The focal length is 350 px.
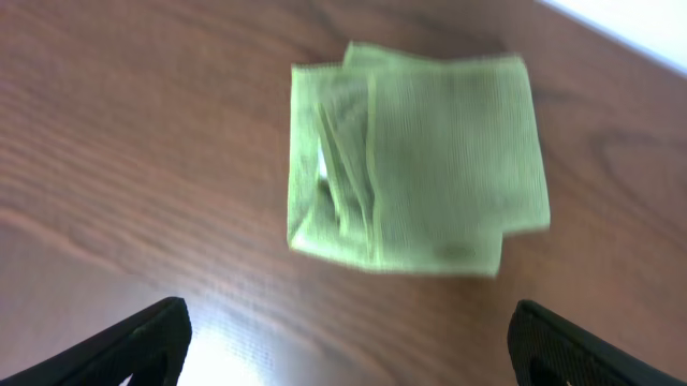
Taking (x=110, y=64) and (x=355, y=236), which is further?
(x=110, y=64)

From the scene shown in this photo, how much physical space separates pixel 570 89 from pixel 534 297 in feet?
0.61

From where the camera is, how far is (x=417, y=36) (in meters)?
0.29

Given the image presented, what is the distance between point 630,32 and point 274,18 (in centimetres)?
32.5

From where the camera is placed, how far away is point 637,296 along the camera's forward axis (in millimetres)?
301

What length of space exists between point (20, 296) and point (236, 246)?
152 mm

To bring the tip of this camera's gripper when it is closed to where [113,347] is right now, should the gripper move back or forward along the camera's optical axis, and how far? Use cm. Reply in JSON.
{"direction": "back", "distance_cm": 2.8}

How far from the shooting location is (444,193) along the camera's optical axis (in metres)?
0.24

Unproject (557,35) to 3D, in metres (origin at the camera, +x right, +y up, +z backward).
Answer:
(0.191, 0.143, -0.312)

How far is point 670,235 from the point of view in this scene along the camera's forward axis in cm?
31.0

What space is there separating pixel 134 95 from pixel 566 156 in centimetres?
35.8

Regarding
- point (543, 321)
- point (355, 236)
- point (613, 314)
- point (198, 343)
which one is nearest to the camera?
point (543, 321)

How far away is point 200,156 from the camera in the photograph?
0.27 meters

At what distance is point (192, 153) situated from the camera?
265 mm

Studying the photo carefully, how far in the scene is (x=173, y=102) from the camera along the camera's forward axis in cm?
26.6

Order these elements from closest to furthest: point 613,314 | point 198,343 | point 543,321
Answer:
point 543,321, point 198,343, point 613,314

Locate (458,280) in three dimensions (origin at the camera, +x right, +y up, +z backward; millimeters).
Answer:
(92, -71, -283)

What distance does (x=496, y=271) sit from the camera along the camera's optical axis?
28.5 cm

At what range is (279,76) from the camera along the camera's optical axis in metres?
0.28

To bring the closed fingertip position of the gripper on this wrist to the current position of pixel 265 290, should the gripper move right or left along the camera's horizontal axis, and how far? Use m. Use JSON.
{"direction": "left", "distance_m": 0.060}

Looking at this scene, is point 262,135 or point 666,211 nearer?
point 262,135

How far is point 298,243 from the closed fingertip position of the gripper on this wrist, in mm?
141

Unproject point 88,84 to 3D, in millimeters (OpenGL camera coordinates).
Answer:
(-194, 83, -259)

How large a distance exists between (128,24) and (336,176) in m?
0.20

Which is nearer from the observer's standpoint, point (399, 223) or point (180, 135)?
point (399, 223)

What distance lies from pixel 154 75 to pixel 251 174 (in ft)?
0.35

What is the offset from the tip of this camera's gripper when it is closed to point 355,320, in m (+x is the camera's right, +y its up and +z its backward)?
(0.008, -0.065, -0.176)
